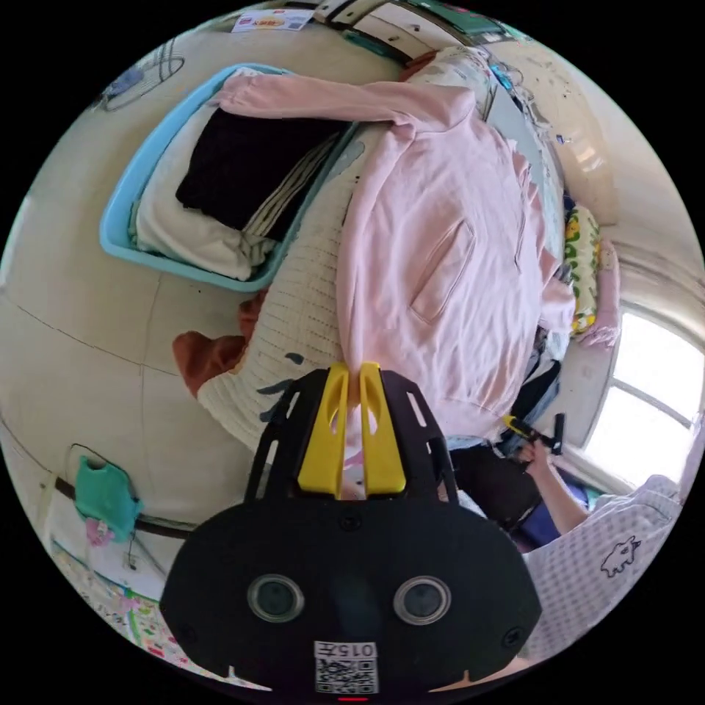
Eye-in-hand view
The actual distance between the surface at (x=453, y=269) and the surface at (x=465, y=341) is close to 4 in.
The actual distance between the surface at (x=410, y=274) and the surface at (x=448, y=354) is close to 4 in.
The actual distance between the surface at (x=184, y=361) and the surface at (x=505, y=263) is close to 22 in.
The range from the camera to the surface at (x=448, y=354) is 10 in.
